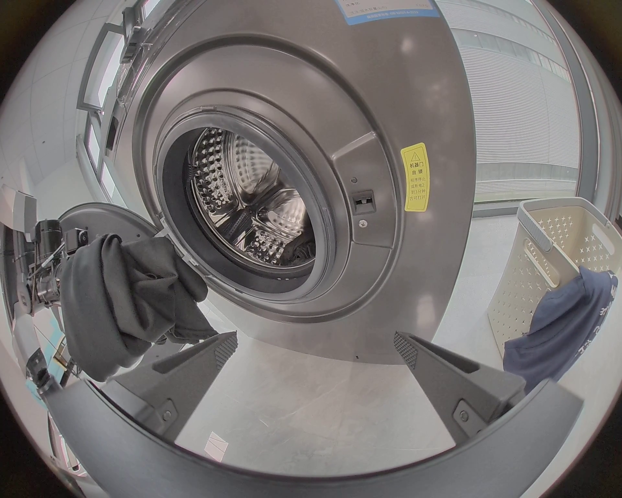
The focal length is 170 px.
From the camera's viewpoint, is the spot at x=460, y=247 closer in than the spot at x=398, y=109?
no

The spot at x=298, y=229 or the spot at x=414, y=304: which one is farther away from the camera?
spot at x=298, y=229

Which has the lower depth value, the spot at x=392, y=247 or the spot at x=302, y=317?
spot at x=392, y=247

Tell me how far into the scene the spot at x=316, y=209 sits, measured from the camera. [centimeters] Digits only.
15.7

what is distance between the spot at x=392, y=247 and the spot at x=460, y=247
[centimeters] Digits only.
6.5

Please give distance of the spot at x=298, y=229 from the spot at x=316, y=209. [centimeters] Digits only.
40.8

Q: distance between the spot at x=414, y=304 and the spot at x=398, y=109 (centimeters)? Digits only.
20.2

